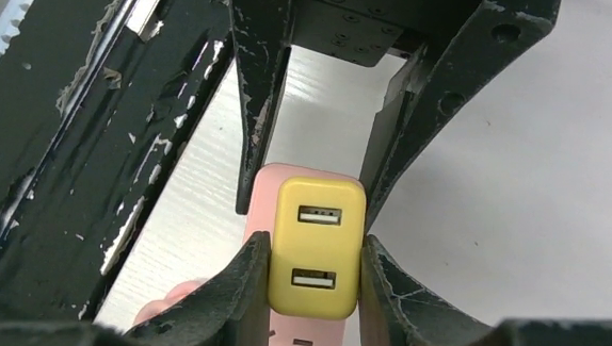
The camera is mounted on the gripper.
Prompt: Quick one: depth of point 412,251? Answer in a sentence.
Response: The depth of point 412,251 is 25.4 cm.

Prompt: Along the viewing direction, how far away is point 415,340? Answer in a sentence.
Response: The range from the camera to point 415,340 is 6.4 cm.

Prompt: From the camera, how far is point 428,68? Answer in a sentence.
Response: Point 428,68 lies at roughly 14.9 cm from the camera.

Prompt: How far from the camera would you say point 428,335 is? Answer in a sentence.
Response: Point 428,335 is at a depth of 6.7 cm.

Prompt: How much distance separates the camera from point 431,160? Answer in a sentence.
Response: The distance from the camera to point 431,160 is 26.3 cm.

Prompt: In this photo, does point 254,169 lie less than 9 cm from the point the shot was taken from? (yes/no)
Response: no

